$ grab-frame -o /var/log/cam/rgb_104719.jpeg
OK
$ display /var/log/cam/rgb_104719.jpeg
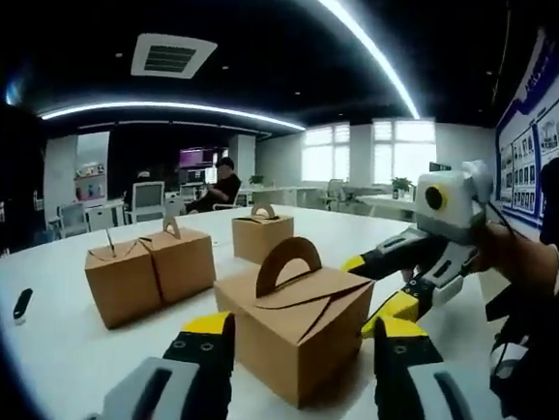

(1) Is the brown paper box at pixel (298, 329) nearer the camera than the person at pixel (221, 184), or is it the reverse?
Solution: The brown paper box.
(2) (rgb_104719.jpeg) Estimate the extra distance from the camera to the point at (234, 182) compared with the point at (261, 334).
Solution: 8.2 ft.
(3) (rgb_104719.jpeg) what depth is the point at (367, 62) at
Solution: 7.1 ft.
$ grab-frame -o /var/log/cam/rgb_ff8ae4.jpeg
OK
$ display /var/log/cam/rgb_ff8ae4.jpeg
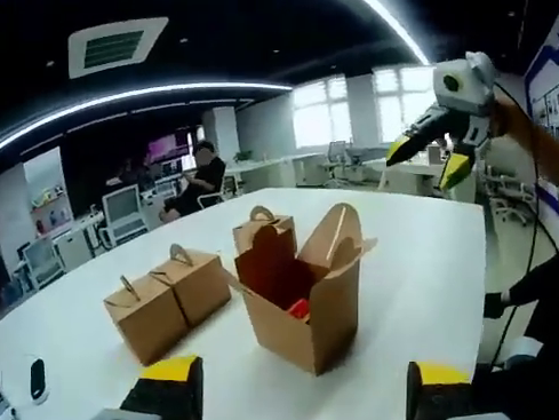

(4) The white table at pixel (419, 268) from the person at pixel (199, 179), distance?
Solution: 8.1 ft.
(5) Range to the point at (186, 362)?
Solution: 0.3 ft.
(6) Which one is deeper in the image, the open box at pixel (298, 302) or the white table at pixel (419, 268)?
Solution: The white table.
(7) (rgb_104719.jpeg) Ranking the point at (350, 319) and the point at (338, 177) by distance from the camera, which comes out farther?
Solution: The point at (338, 177).
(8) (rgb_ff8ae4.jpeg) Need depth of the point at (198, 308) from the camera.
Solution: 1.1 ft.
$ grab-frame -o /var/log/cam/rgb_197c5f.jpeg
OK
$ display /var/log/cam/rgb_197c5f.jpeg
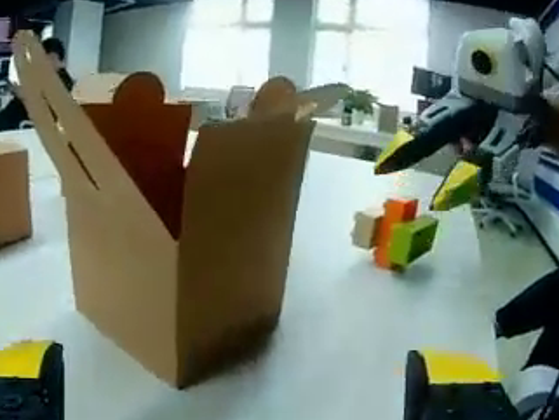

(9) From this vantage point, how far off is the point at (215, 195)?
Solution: 0.4 ft.
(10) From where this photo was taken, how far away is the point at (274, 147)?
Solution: 0.5 ft.
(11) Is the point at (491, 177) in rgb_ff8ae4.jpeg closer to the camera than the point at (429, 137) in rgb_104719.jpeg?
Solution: Yes.
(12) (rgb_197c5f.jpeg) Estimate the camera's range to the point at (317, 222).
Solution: 1.4 ft.
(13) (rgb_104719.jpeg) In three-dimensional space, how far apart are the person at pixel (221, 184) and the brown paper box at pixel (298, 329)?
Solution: 8.7 ft.
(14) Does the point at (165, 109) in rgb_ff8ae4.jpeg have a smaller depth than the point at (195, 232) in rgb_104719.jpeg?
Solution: No.
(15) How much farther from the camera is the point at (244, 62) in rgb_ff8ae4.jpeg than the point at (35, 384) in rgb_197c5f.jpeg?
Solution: 11.8 ft.
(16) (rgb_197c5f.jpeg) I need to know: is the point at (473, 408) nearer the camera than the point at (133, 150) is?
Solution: Yes.
